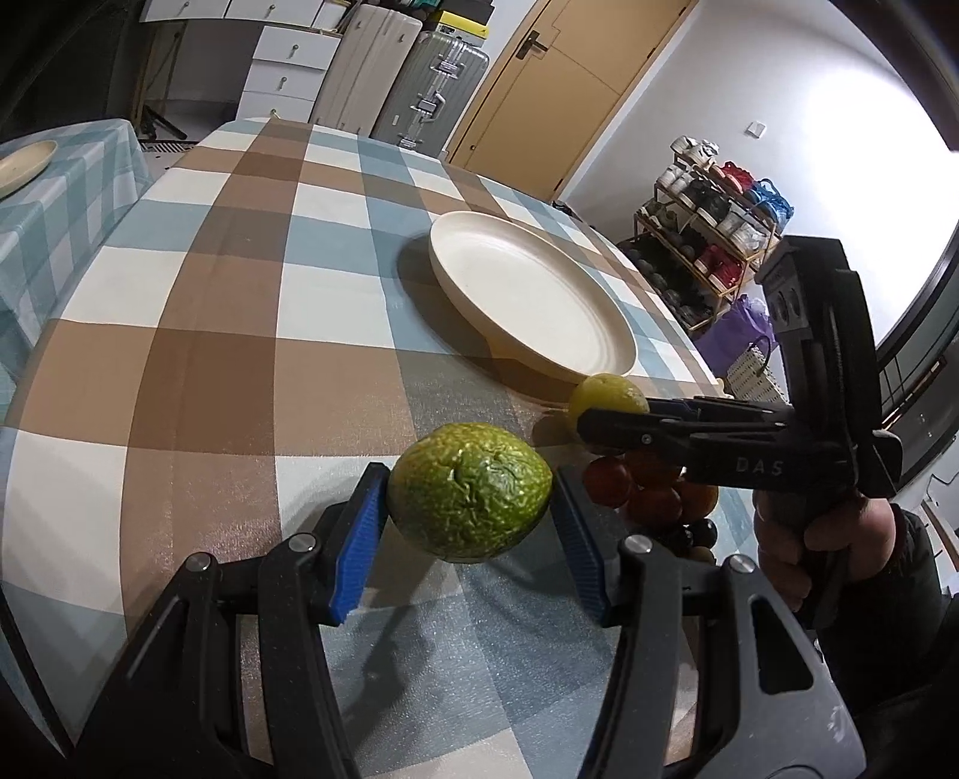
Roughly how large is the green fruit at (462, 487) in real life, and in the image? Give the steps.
Actual span ≈ 4.4 cm
Edges: (411, 444), (523, 539)
Span in the image = √((523 - 411)² + (539 - 444)²) = 147 px
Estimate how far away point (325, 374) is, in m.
0.165
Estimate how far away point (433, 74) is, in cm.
119.5
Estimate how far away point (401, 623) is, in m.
0.109
